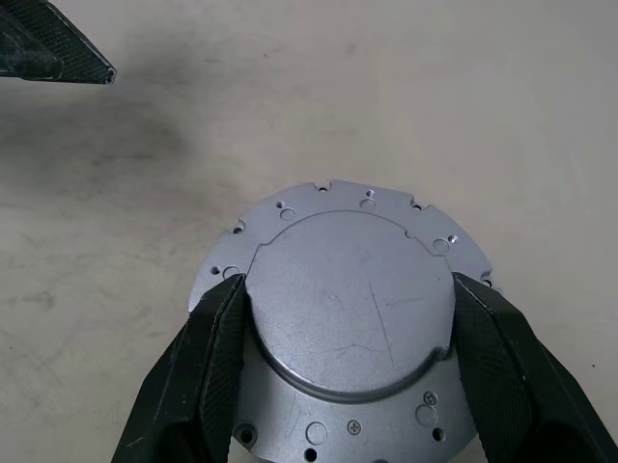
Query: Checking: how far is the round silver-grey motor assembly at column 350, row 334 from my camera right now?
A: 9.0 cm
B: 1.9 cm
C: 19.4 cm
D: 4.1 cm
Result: A
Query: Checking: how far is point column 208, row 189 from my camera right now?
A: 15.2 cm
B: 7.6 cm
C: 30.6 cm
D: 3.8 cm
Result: A
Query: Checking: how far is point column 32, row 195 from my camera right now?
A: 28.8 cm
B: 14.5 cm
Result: B
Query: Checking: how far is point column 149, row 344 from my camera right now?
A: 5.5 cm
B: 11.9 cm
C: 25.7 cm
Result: B
